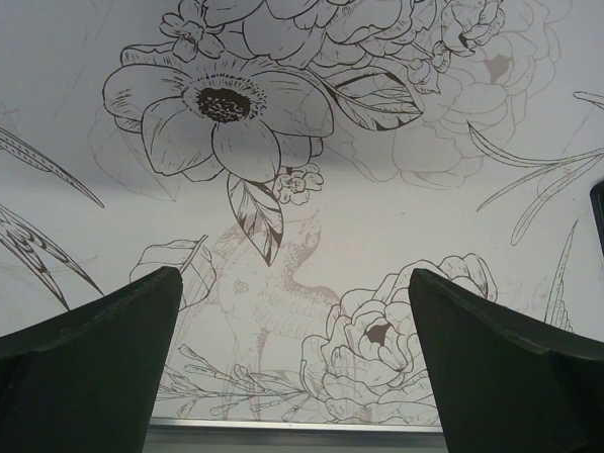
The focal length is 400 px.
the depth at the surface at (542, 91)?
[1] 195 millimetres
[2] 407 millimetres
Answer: 1
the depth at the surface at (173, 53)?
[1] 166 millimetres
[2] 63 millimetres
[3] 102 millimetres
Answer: 1
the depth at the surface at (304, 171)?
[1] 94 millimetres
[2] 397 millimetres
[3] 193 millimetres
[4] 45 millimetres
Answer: 3
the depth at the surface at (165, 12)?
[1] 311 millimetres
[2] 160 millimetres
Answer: 2
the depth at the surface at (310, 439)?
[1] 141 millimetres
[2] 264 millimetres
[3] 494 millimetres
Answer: 2
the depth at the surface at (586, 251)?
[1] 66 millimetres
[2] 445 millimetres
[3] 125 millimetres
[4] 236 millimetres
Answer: 4
